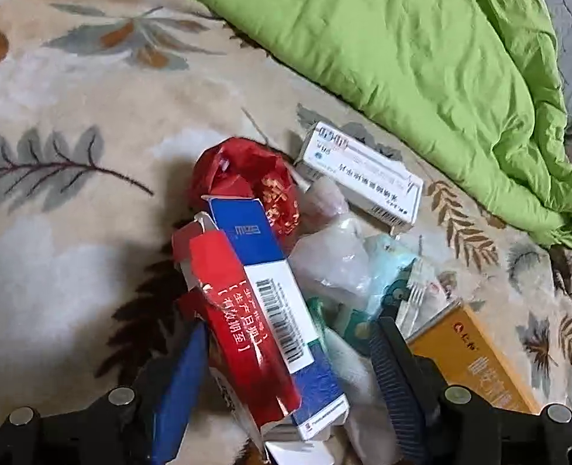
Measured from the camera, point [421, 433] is 67 mm away.
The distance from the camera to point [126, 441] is 63 mm.
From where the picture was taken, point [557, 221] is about 600 mm away.
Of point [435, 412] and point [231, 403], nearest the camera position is point [435, 412].
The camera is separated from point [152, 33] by 278 mm.
